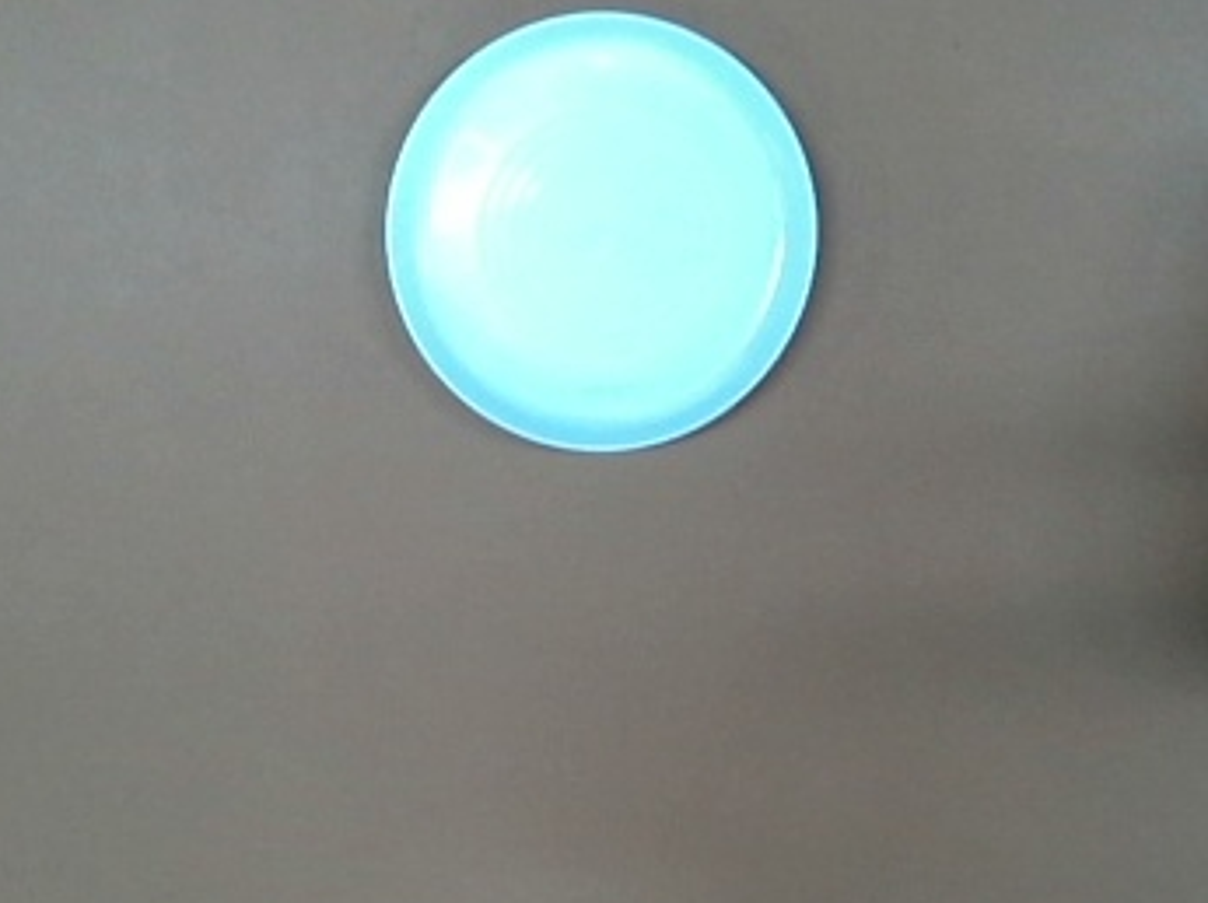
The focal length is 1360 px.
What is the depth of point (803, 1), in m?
0.579
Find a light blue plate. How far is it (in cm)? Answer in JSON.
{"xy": [604, 201], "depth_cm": 59.0}
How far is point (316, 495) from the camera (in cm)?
62.6
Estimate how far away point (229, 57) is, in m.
0.594
